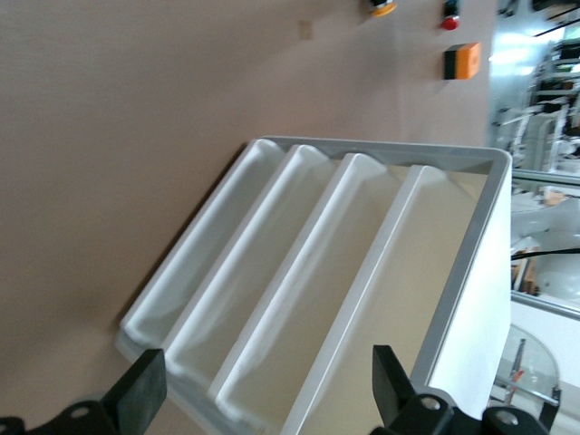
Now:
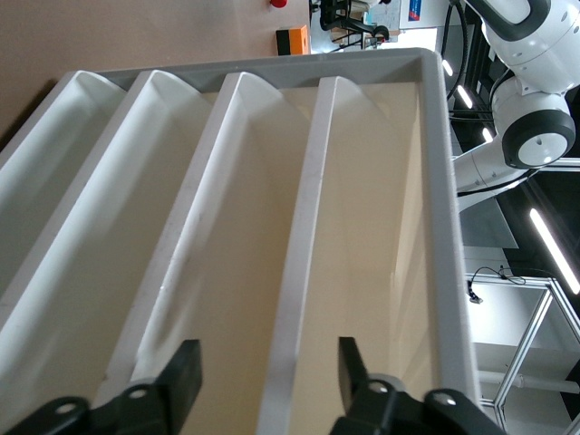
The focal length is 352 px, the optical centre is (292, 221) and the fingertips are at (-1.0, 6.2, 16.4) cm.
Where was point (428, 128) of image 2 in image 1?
[474, 216]
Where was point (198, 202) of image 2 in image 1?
[305, 249]
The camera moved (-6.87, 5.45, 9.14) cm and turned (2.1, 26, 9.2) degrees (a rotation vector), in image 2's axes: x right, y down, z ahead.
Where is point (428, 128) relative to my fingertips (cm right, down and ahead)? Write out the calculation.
Match in image 1: (474, 216)
Lens distortion: small
With the camera's turn undone = (474, 216) rotated by (-2.1, -26, -9.2) degrees = (299, 215)
Parallax in x = 299 - 428 = -129 px
Pixels from centre = 299 - 292 = 7 px
Depth = (focal length · move right - pixels from centre · move ahead) / parallax = (352 · (-6.87) - 7 · 9.14) / (-129) = (-2418.24 - 63.98) / (-129) = -2482.22 / (-129) = 19.2 cm
Right of the camera = (x - centre x) · depth / focal length = (428 - 292) · 19.2 / 352 = 7.4 cm
Down from the camera = (y - centre y) · depth / focal length = (128 - 221) · 19.2 / 352 = -5.1 cm
From the fingertips = (right, down, depth) - fingertips = (7.4, -5.1, 19.2) - (-1.0, 6.2, 16.4) = (8.4, -11.3, 2.8) cm
Between the fingers? no
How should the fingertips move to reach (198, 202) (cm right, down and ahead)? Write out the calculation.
Match in image 1: (305, 249)
Lens distortion: small
With the camera's turn undone = (305, 249) rotated by (-2.1, -26, -9.2) degrees = (143, 276)
Parallax in y = 276 - 202 = 74 px
Pixels from centre = 276 - 221 = 55 px
Depth = (focal length · move down - pixels from centre · move ahead) / parallax = (352 · 5.45 - 55 · 9.14) / 74 = (1918.4 - 502.7) / 74 = 1415.7 / 74 = 19.1 cm
Right of the camera = (x - centre x) · depth / focal length = (198 - 292) · 19.1 / 352 = -5.1 cm
Down from the camera = (y - centre y) · depth / focal length = (202 - 221) · 19.1 / 352 = -1.0 cm
From the fingertips = (right, down, depth) - fingertips = (-5.1, -1.0, 19.1) - (-1.0, 6.2, 16.4) = (-4.1, -7.2, 2.7) cm
Between the fingers? no
